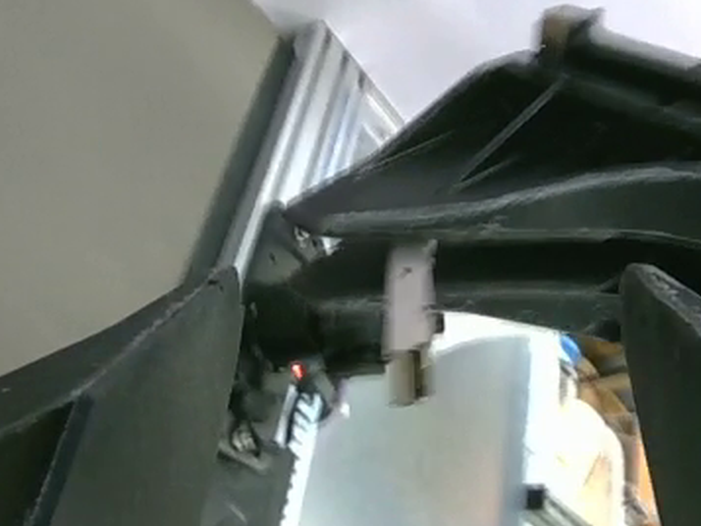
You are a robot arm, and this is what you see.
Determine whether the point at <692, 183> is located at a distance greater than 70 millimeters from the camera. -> yes
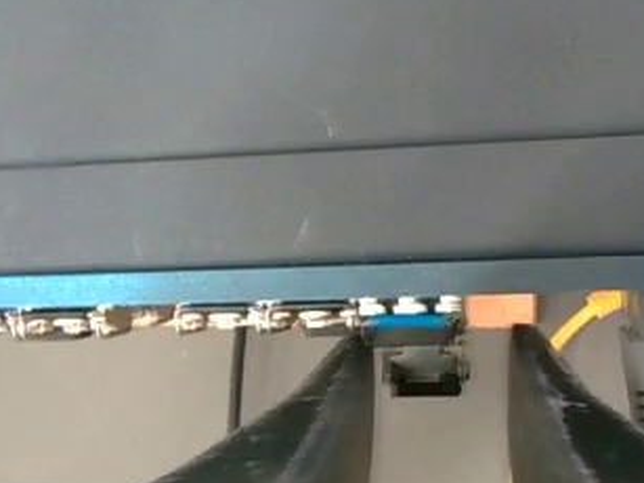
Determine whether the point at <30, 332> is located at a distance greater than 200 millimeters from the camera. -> no
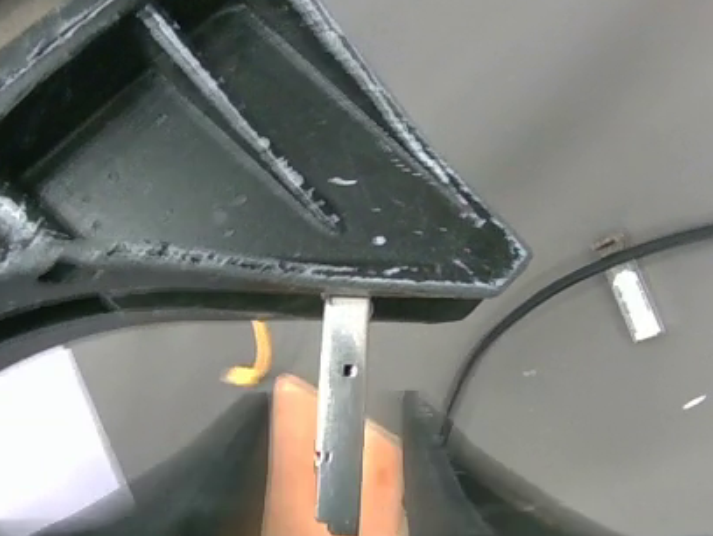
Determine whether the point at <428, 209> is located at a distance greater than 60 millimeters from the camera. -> yes
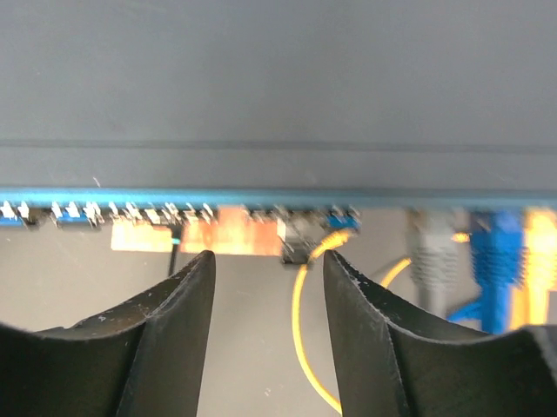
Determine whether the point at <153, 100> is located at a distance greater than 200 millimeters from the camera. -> no
